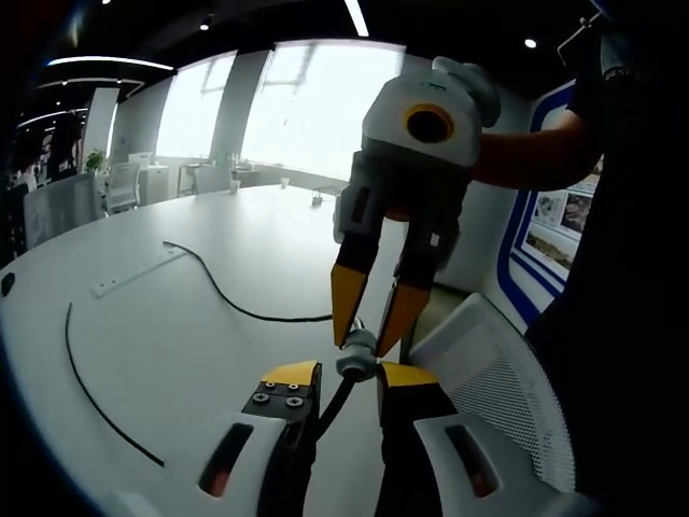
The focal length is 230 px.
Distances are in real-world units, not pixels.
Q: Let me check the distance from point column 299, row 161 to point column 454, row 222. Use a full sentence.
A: Point column 454, row 222 lies at a distance from point column 299, row 161 of about 281 cm.
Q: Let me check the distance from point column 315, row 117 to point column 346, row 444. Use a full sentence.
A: Point column 346, row 444 lies at a distance from point column 315, row 117 of about 293 cm.
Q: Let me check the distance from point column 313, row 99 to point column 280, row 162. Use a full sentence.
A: Point column 280, row 162 lies at a distance from point column 313, row 99 of about 93 cm.
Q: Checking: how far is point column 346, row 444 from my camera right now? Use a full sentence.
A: In this image, the depth of point column 346, row 444 is roughly 20 cm.
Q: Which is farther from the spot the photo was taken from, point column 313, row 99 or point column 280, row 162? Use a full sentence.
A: Of point column 313, row 99 and point column 280, row 162, the one farther from the camera is point column 280, row 162.
